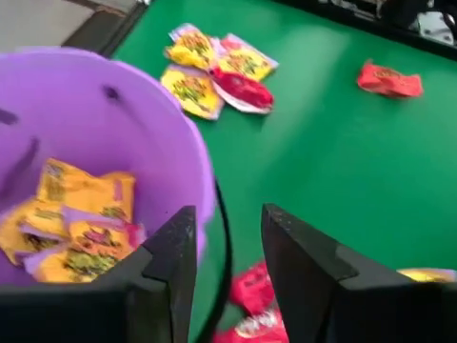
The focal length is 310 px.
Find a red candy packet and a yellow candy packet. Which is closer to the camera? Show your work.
Red candy packet: pixel (381, 80), depth ≈ 40.5 cm
Yellow candy packet: pixel (188, 84), depth ≈ 36.3 cm
Comparison: 36.3 < 40.5
Closer: yellow candy packet
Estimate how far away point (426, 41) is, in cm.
46.7
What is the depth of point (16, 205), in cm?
25.6
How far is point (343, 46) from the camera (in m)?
0.46
